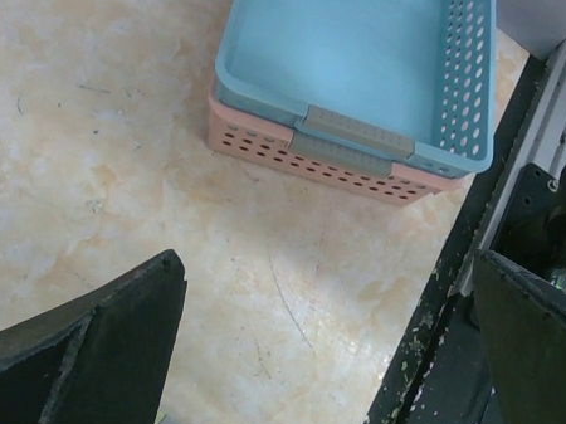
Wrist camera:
Of the blue basket seen at (365, 52) and the pink basket seen at (239, 133), which is nearer to your fingertips? Format: JSON

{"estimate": "pink basket"}

